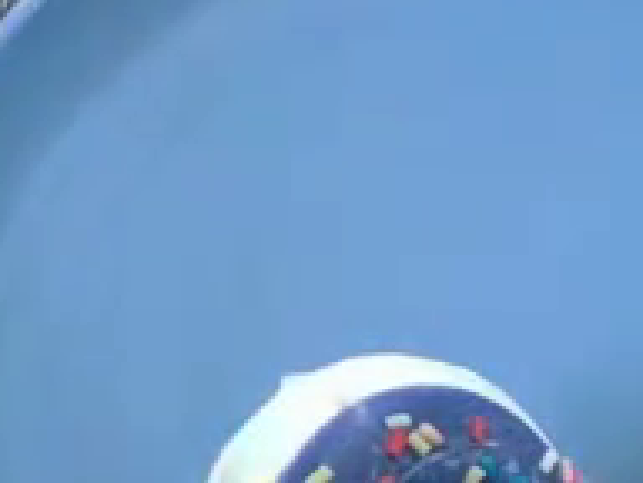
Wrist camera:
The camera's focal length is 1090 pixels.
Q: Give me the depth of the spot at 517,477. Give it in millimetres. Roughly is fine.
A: 98
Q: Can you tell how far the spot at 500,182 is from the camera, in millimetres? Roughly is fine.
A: 181
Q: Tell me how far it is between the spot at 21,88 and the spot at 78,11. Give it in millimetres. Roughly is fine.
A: 15
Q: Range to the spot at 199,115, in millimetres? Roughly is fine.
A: 172
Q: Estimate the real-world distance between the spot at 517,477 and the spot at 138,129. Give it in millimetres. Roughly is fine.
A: 91
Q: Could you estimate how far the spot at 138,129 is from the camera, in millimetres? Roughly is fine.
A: 166
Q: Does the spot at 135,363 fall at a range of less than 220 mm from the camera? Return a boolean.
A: True
